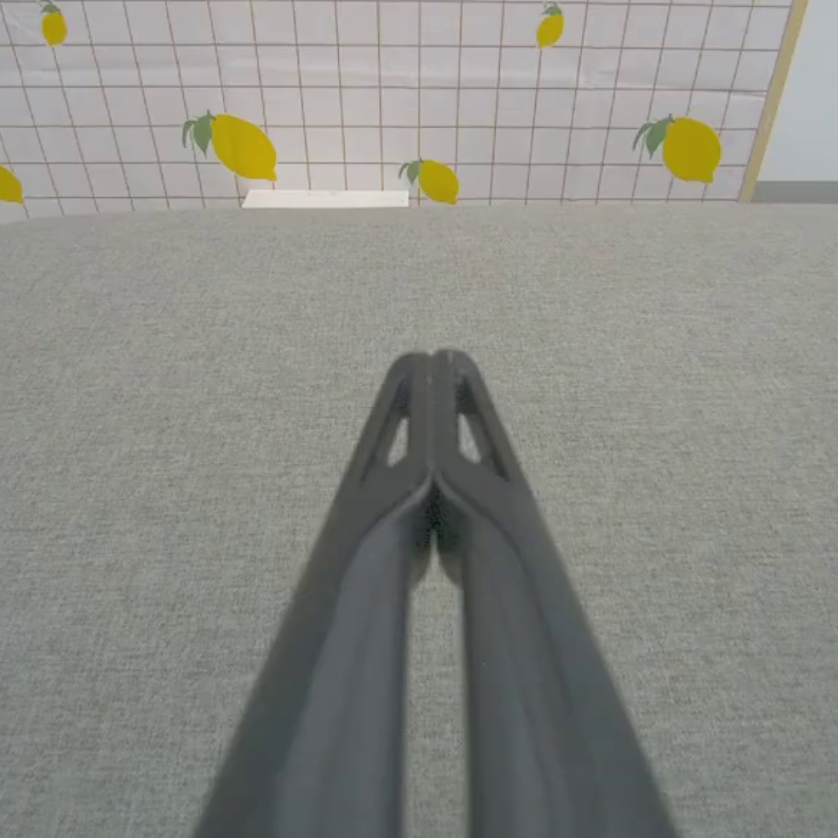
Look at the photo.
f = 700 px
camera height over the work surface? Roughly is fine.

About 19 cm.

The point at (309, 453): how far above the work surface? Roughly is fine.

About 0 cm.

